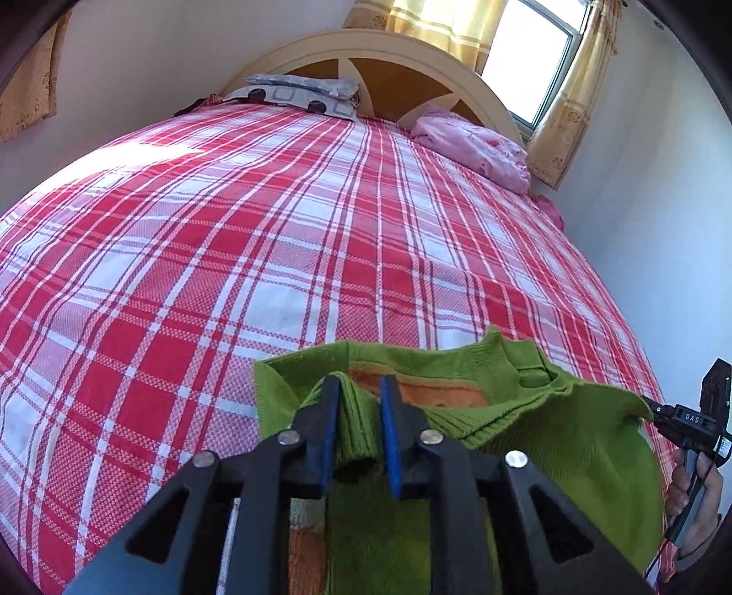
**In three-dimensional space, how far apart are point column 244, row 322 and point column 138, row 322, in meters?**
The straight-line distance between point column 244, row 322 and point column 138, row 322 is 0.080 m.

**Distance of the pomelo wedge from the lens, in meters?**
I don't see a pomelo wedge.

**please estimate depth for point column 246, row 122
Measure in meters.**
The depth of point column 246, row 122 is 0.591 m.

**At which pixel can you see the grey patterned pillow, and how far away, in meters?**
column 297, row 92, 0.888 m

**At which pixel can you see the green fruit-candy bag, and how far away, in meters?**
There isn't a green fruit-candy bag in this view.

